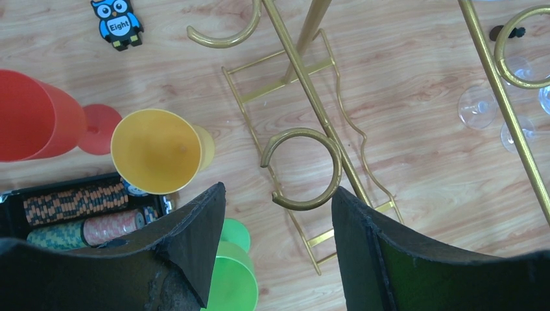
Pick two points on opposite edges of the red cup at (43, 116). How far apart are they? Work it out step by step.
True size ~ 7.1 cm
Edges: (43, 83), (43, 158)
Size in pixels = 158 - 83 = 75 px
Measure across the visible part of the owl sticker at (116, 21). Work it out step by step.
True size ~ 5.1 cm
Edges: (99, 27), (135, 16)
Size in pixels = sqrt((135 - 99)**2 + (27 - 16)**2) = 38 px
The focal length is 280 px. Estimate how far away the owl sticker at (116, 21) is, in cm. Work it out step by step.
Depth = focal length * true size / size in pixels = 280 * 5.1 / 38 = 37.6 cm
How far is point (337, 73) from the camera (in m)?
0.45
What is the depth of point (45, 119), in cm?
32.4
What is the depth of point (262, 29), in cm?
43.5
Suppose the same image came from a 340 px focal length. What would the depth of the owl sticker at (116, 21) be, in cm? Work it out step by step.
Depth = focal length * true size / size in pixels = 340 * 5.1 / 38 = 45.6 cm
